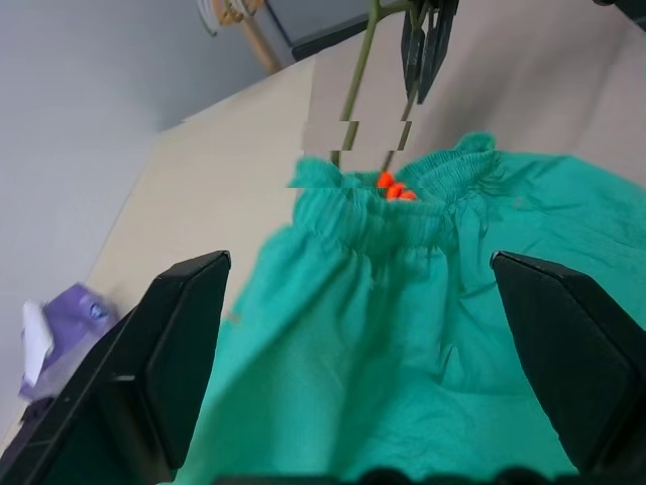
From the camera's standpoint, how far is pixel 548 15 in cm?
44.8

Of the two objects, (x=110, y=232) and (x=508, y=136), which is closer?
(x=508, y=136)

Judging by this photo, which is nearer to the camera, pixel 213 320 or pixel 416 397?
pixel 213 320

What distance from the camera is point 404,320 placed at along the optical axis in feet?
0.873

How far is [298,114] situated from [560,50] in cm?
34.7

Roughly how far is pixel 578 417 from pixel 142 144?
88.3cm

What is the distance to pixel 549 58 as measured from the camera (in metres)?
0.406

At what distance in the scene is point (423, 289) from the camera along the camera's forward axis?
0.273 m

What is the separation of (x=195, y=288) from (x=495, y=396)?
214 mm

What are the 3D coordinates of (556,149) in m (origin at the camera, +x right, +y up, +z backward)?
(0.198, 0.082, -0.330)

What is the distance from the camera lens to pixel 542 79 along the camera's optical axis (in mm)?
391

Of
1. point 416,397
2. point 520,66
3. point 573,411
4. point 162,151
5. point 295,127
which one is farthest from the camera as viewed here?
point 162,151

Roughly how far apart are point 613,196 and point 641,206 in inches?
0.68

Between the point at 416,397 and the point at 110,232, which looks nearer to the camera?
the point at 416,397

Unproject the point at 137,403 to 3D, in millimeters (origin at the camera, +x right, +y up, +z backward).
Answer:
(-28, -24, -61)

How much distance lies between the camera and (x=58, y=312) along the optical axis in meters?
0.466

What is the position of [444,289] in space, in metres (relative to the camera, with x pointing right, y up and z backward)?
(0.083, -0.030, -0.267)

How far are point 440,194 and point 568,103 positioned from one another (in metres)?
0.169

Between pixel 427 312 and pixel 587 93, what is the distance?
0.265 metres

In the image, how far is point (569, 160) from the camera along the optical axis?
29.1 cm

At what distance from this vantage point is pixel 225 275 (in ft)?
0.326

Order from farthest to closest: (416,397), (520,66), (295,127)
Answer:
(295,127), (520,66), (416,397)

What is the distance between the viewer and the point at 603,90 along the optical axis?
0.346 meters
